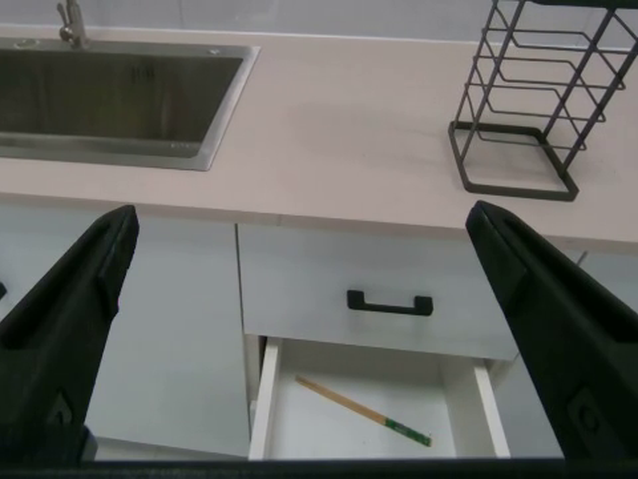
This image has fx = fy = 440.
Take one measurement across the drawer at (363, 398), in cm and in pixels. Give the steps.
Physical span ≈ 32.3 cm
Endpoints: (258, 398), (493, 398)
Span in pixels = 493 − 258 = 235 px
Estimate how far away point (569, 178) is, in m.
0.483
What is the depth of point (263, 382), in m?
0.603
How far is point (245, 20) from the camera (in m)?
0.889
